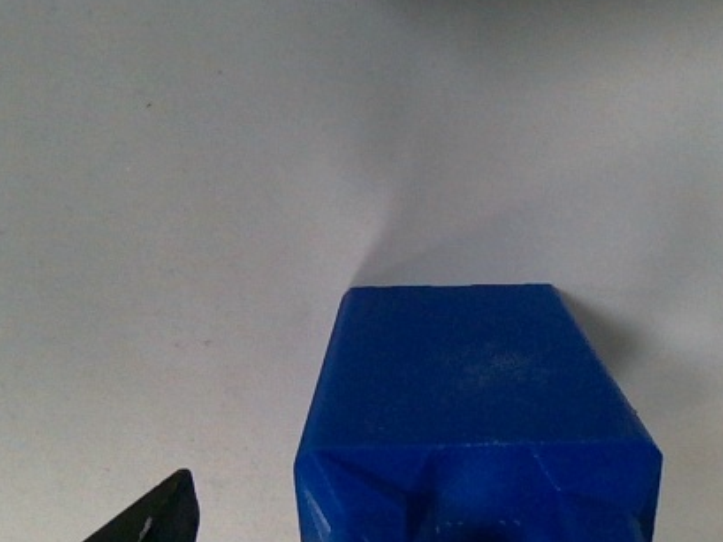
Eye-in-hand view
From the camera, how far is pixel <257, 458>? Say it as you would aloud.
Sixteen centimetres.

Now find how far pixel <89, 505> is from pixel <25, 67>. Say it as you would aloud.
Ten centimetres.

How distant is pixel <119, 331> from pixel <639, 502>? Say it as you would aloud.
Eleven centimetres.

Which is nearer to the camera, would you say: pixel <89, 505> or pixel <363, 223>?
Pixel <363, 223>.

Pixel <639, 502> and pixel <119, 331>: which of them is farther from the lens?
Pixel <119, 331>.

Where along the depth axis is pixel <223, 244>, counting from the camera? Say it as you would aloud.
Fourteen centimetres.

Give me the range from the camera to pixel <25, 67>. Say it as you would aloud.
Fourteen centimetres.

